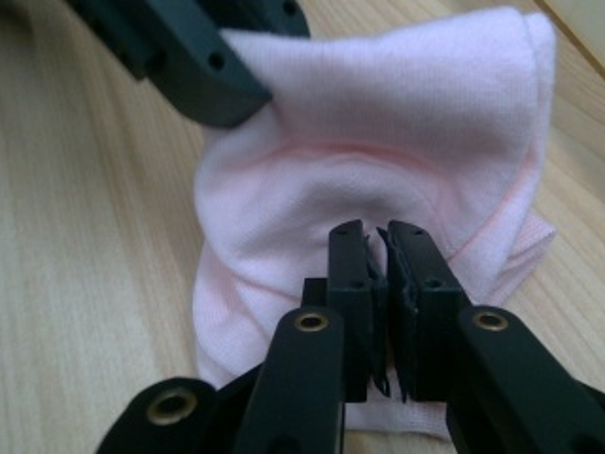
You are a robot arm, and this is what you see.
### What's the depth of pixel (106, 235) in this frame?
0.124 m

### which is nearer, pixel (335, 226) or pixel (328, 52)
pixel (328, 52)

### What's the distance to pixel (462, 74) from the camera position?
0.068 m

